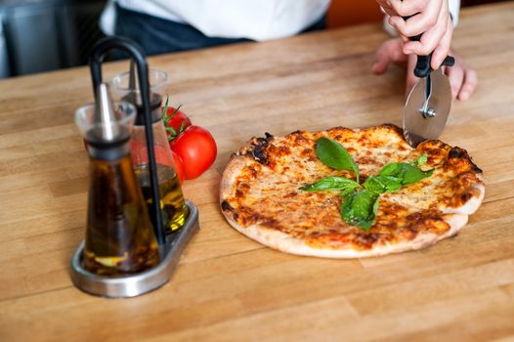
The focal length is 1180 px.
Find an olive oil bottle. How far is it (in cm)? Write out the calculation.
Position in the image: (114, 192)
Edges: (103, 83), (124, 273)
Size in pixels = √((124 - 103)² + (273 - 83)²) = 191 px
Actual size ≈ 18.4 cm
Depth = focal length × actual size / size in pixels = 1180 × 18.4 / 191 = 113.7 cm
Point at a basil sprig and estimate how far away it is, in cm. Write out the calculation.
Position in the image: (369, 190)
Edges: (300, 188), (429, 176)
Size in pixels = √((429 - 300)² + (188 - 176)²) = 130 px
Actual size ≈ 14.3 cm
Depth = focal length × actual size / size in pixels = 1180 × 14.3 / 130 = 129.8 cm
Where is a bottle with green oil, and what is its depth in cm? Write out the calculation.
Position in the image: (160, 148)
Edges: (131, 64), (174, 230)
Size in pixels = √((174 - 131)² + (230 - 64)²) = 171 px
Actual size ≈ 17.9 cm
Depth = focal length × actual size / size in pixels = 1180 × 17.9 / 171 = 123.5 cm
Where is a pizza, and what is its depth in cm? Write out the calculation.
Position in the image: (320, 212)
Edges: (220, 192), (484, 192)
Size in pixels = 484 - 220 = 264 px
Actual size ≈ 29.1 cm
Depth = focal length × actual size / size in pixels = 1180 × 29.1 / 264 = 130.1 cm
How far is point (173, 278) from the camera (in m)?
1.21
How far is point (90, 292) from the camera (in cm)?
118.7
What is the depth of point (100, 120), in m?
1.09
